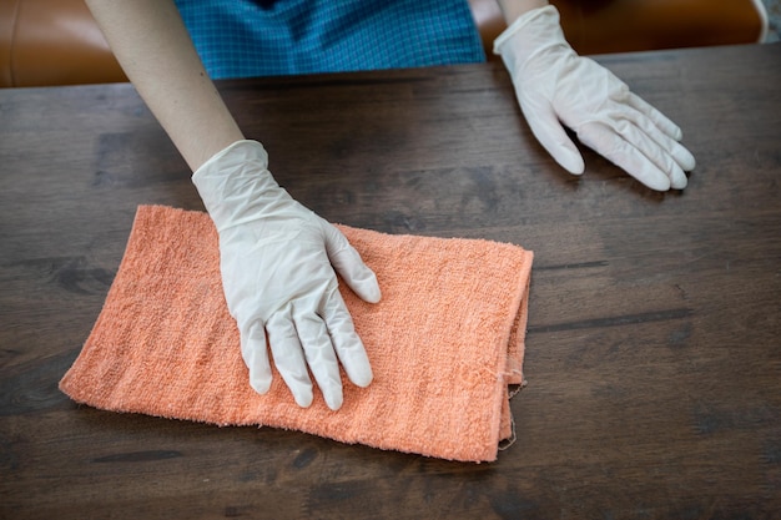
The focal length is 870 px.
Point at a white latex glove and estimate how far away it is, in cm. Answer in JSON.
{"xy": [285, 278], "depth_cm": 69.9}
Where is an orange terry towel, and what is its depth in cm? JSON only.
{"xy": [401, 337], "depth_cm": 67.9}
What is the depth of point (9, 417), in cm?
64.2
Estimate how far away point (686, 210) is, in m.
0.761
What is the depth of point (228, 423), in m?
0.636
